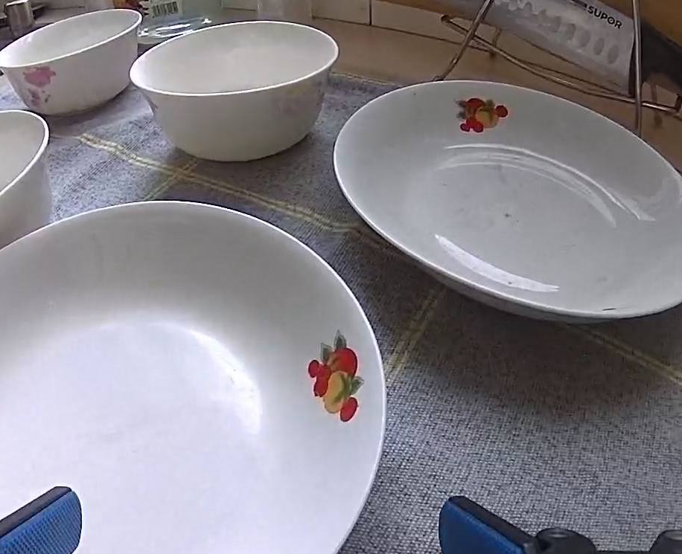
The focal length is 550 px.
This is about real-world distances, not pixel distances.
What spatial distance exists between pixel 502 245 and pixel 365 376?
117mm

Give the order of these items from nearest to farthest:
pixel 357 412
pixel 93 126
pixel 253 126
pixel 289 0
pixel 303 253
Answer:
pixel 357 412 → pixel 303 253 → pixel 253 126 → pixel 93 126 → pixel 289 0

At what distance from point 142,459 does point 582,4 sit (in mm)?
344

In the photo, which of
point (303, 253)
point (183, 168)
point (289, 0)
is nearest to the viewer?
point (303, 253)

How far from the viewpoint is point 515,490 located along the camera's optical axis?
6.60 inches

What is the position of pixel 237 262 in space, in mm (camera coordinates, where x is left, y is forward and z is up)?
(38, 206, 6)

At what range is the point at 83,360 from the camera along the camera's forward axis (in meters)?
0.19

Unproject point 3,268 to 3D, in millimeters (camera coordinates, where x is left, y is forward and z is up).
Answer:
(138, 199, 8)

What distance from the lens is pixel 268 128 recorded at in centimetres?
27.3

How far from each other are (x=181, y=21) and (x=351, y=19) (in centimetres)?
15.6

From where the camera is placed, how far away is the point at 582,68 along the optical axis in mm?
320

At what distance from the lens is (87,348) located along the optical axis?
197 millimetres

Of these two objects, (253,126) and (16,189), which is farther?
(253,126)

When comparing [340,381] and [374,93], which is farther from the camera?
[374,93]

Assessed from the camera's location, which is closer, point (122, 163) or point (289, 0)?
point (122, 163)

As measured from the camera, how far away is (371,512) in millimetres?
162

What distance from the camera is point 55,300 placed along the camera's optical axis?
205 millimetres

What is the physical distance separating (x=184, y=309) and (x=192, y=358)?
0.02m

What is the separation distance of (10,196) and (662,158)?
1.050ft

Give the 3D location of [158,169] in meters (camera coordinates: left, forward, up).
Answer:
(0.102, 0.301, 0.064)

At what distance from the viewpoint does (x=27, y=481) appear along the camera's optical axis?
157 mm

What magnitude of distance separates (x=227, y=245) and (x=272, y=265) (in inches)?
0.84

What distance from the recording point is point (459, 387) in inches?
7.75
